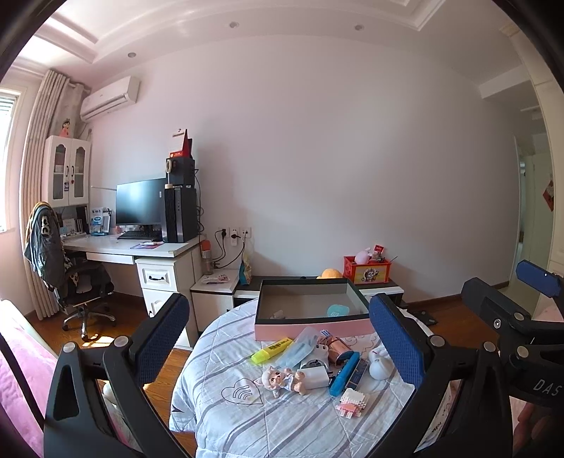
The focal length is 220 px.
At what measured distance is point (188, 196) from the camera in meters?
1.426

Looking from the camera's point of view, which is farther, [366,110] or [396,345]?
[366,110]

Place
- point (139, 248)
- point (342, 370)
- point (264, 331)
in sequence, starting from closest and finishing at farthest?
point (342, 370)
point (264, 331)
point (139, 248)

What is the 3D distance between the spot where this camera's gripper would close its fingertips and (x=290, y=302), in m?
0.529

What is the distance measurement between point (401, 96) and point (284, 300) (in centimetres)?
202.2

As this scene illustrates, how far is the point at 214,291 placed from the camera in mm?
1338

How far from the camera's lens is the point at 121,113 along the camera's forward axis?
1.552 m

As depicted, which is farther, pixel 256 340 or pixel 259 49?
pixel 259 49

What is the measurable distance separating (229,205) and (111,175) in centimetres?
133.1

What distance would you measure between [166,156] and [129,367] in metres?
1.922

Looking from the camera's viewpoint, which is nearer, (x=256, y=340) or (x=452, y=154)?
(x=256, y=340)

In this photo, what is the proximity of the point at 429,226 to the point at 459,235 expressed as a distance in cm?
46.0

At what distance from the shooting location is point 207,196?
1.637 m

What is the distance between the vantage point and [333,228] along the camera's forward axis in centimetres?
165.0

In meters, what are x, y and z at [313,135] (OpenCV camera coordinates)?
(0.284, -0.751, 1.560)

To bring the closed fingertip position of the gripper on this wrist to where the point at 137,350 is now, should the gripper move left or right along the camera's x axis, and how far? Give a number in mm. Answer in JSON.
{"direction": "left", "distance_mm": 51}

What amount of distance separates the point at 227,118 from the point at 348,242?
139.3cm

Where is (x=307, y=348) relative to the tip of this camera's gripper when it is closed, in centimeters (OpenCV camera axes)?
(5.2, 16.4, 20.0)

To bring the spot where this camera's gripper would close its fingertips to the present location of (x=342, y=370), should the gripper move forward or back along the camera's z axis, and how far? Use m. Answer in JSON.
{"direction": "forward", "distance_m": 0.184}

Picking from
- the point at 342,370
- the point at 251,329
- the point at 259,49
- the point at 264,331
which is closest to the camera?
the point at 342,370

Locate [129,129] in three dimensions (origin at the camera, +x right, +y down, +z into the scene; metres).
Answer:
(-1.437, -0.997, 1.577)

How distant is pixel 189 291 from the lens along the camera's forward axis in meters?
1.324

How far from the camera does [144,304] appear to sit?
1.784m

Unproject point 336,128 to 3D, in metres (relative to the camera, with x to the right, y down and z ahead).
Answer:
(0.467, -0.830, 1.546)

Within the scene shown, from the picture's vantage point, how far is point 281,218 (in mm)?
1650

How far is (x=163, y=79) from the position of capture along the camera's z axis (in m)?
1.497

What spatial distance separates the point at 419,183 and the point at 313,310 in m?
1.652
